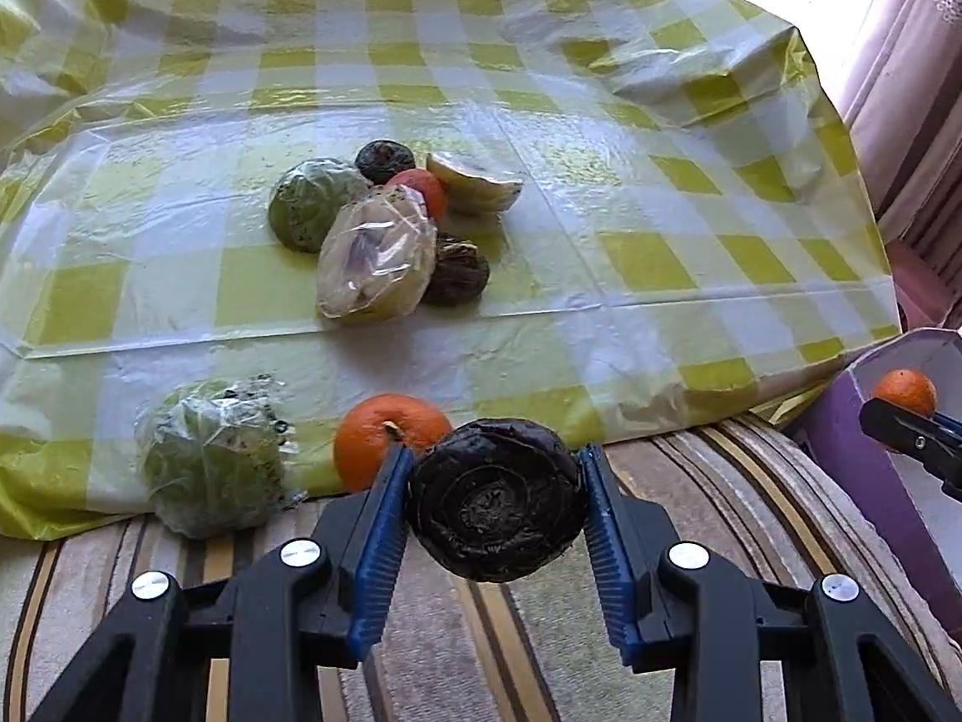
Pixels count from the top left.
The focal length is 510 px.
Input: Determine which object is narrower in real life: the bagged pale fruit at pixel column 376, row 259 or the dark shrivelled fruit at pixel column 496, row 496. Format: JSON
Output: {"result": "dark shrivelled fruit"}
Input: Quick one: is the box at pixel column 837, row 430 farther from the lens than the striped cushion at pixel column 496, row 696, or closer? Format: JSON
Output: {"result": "farther"}
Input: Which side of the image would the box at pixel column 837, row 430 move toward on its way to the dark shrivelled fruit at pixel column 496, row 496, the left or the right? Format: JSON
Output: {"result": "left"}
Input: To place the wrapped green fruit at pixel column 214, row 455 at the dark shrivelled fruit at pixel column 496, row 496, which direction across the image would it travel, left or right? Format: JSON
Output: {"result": "right"}
